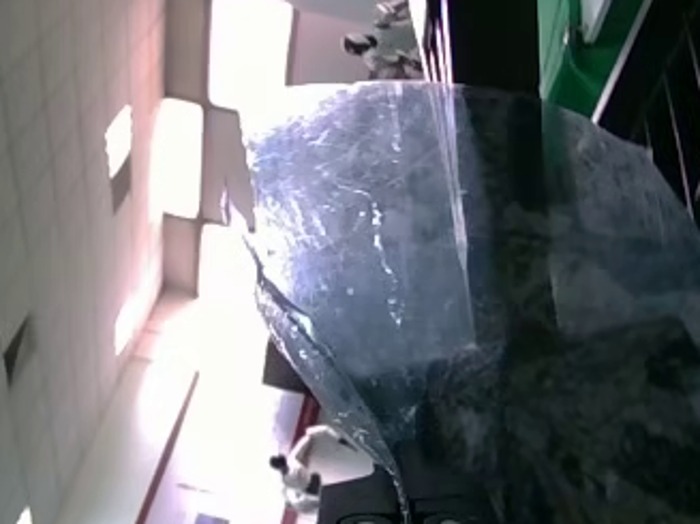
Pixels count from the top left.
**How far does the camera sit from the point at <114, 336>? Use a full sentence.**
From the viewpoint of this photo, the point at <114, 336> is 9.3 m away.

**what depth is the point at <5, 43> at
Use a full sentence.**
The point at <5, 43> sits 5.6 m from the camera.

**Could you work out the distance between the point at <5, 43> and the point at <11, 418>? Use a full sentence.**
A string stretched from the point at <5, 43> to the point at <11, 418> would measure 3.2 m.

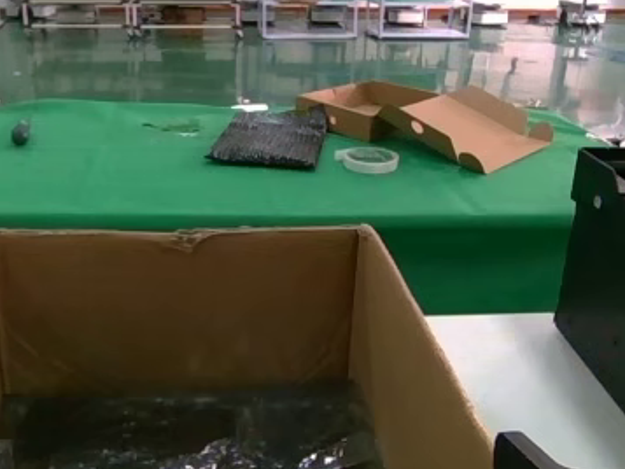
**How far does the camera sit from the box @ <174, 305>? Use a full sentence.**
From the viewpoint of this photo, the box @ <174, 305> is 0.4 m away.

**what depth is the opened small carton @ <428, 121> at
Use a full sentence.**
The opened small carton @ <428, 121> sits 1.2 m from the camera.

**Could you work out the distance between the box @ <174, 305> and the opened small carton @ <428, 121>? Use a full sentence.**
A string stretched from the box @ <174, 305> to the opened small carton @ <428, 121> would measure 0.8 m.

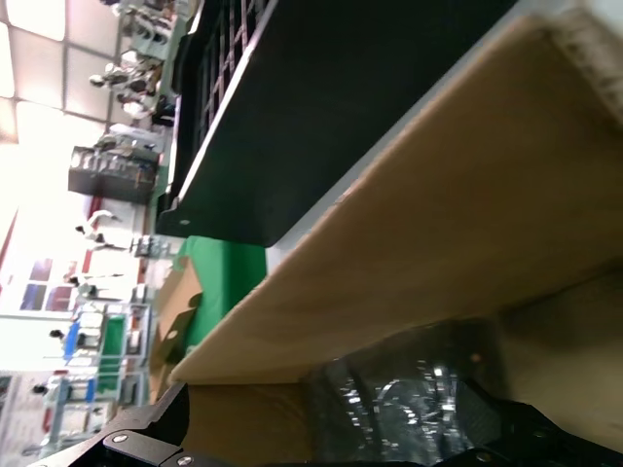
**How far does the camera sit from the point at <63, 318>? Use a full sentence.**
From the viewpoint of this photo, the point at <63, 318> is 4.8 m away.

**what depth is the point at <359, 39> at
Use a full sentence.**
The point at <359, 39> sits 0.3 m from the camera.

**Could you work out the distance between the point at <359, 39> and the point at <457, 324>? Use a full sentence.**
A string stretched from the point at <359, 39> to the point at <457, 324> would measure 0.2 m.

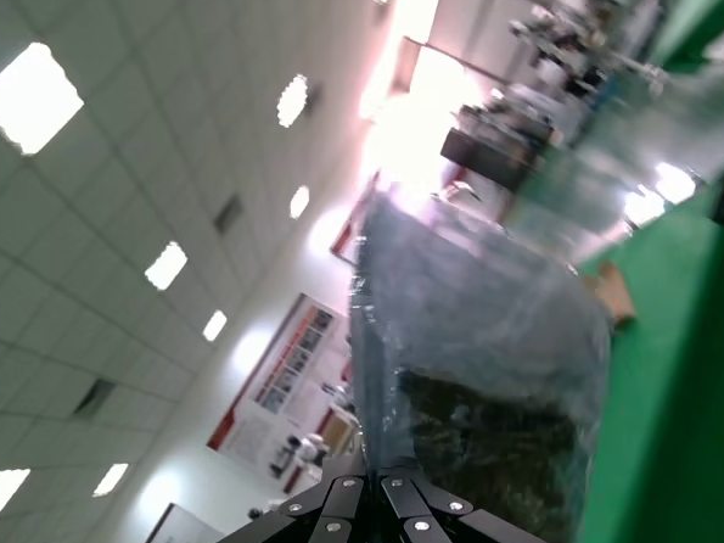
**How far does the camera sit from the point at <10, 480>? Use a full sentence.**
From the viewpoint of this photo, the point at <10, 480> is 4.6 m away.

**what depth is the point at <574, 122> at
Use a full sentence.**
The point at <574, 122> sits 6.4 m from the camera.

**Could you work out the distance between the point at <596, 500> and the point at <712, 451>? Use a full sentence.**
A string stretched from the point at <596, 500> to the point at <712, 451> would measure 0.2 m.

